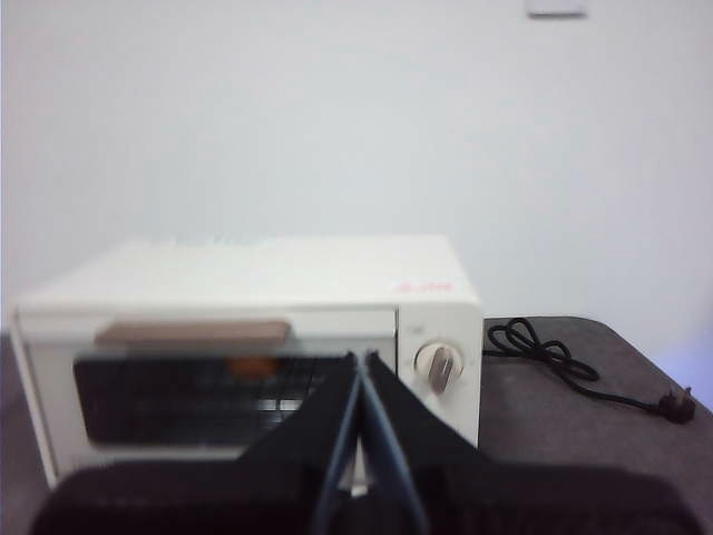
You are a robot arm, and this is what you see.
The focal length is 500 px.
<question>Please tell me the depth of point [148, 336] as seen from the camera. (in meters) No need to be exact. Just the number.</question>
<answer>0.36</answer>
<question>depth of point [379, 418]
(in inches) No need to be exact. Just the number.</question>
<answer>4</answer>
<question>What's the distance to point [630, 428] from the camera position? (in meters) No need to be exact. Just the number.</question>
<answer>0.56</answer>
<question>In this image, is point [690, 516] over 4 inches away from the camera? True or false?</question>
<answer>false</answer>
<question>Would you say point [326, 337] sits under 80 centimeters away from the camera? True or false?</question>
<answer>true</answer>
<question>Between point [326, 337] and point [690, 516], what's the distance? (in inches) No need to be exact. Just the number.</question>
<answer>13</answer>
